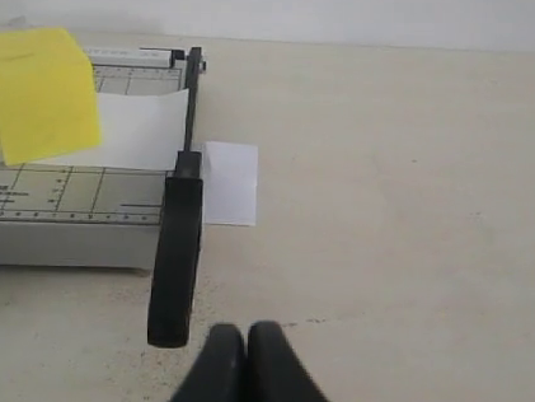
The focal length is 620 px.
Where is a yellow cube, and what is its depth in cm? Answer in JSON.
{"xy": [36, 73], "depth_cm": 37.4}
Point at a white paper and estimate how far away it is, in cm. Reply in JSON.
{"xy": [230, 163], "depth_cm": 47.8}
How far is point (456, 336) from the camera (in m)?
0.353
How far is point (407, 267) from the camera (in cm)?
39.5
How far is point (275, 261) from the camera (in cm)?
39.4
